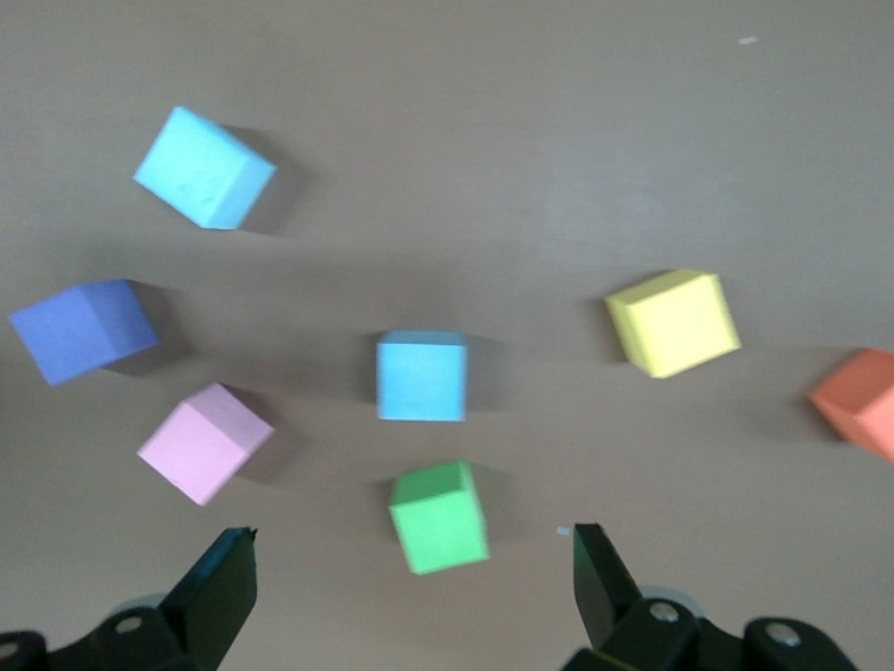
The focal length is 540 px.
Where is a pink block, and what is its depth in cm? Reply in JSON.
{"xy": [206, 442], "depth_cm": 41.3}
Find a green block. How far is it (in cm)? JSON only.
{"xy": [440, 516], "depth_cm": 42.4}
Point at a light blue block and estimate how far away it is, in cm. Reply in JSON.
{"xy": [421, 378], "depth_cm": 40.2}
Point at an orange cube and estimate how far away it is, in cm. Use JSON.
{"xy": [861, 401], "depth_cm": 41.8}
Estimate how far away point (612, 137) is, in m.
0.425
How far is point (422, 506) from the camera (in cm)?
42.3
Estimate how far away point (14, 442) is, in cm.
47.4
